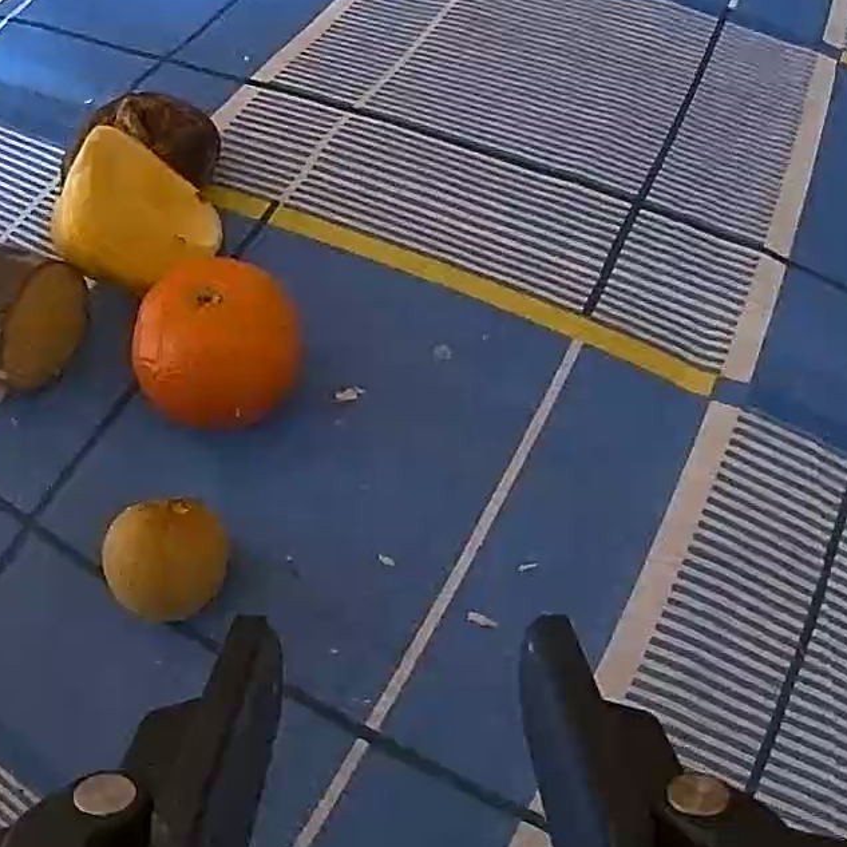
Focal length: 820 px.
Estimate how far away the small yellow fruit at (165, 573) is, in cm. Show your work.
Physical span ≈ 2.5 cm
Opposite edges: (159, 499), (170, 620)
Span in the image = √((170 − 159)² + (620 − 499)²) = 121 px
Depth = focal length × physical span ÷ span in the image = 820 × 2.5 ÷ 121 = 16.9 cm
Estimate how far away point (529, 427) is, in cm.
18.9
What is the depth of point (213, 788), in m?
0.078
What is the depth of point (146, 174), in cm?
19.9
